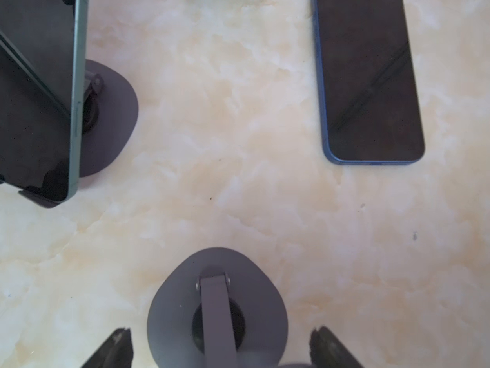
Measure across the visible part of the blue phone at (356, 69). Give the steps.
Physical size ~ 7.4 cm
Edges: (317, 73), (413, 65)
Apparent size = sqrt((413 - 317)**2 + (73 - 65)**2) = 96 px
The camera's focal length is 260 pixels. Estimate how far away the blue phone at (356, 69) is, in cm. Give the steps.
Depth = focal length * physical size / apparent size = 260 * 7.4 / 96 = 20.0 cm
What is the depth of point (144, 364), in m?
0.159
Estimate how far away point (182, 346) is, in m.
0.155
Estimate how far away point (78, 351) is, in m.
0.159
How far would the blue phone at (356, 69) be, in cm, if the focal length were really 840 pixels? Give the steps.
Depth = focal length * physical size / apparent size = 840 * 7.4 / 96 = 64.8 cm
